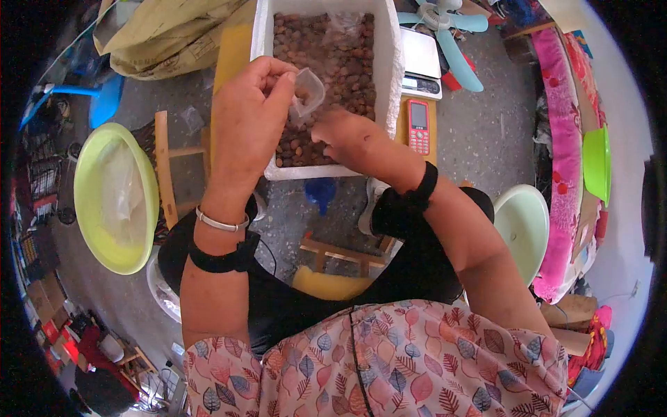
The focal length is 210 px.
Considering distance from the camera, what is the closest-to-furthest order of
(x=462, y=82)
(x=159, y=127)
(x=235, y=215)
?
1. (x=235, y=215)
2. (x=159, y=127)
3. (x=462, y=82)

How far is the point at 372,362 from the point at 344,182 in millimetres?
618

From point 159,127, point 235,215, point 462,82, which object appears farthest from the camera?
point 462,82

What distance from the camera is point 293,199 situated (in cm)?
73.3

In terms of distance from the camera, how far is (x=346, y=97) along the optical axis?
1.135 ft

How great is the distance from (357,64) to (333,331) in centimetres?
44.7

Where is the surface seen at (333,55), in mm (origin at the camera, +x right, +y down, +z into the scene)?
(-2, -275, 309)

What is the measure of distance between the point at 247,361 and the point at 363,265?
24.29 inches

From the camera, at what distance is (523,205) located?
0.46 m

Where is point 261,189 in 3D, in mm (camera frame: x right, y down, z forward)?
(-247, -66, 680)

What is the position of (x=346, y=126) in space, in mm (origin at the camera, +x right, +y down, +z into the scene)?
(16, -112, 275)

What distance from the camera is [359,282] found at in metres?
0.48

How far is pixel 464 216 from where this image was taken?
9.90 inches

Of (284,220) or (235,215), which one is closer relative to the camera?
(235,215)

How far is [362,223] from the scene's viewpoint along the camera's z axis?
2.476 feet

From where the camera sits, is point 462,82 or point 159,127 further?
point 462,82

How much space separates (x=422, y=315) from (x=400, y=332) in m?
0.05

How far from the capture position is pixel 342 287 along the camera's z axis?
0.46m

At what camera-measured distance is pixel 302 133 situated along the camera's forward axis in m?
0.36

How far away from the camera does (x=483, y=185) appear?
847 mm

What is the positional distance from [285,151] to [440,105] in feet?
2.33

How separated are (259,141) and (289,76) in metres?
0.09

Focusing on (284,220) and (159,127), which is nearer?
(159,127)
